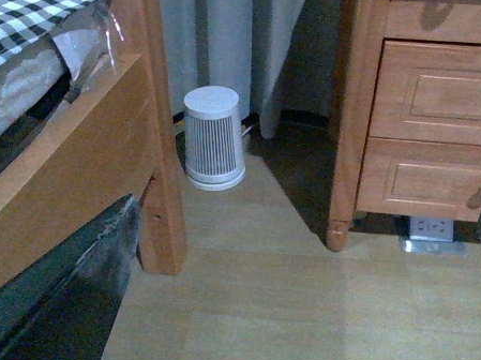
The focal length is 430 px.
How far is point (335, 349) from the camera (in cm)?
61.8
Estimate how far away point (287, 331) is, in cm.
64.1
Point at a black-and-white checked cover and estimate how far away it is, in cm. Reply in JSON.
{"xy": [3, 12], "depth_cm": 31.1}
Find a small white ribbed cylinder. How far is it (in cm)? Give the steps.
Pixel: (214, 137)
Edges: (214, 86), (214, 190)
Apparent size = 190 - 86 = 104 px
True size ≈ 21.9 cm
Depth = focal length × true size / apparent size = 430 × 21.9 / 104 = 90.5 cm
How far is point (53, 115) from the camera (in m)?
0.356
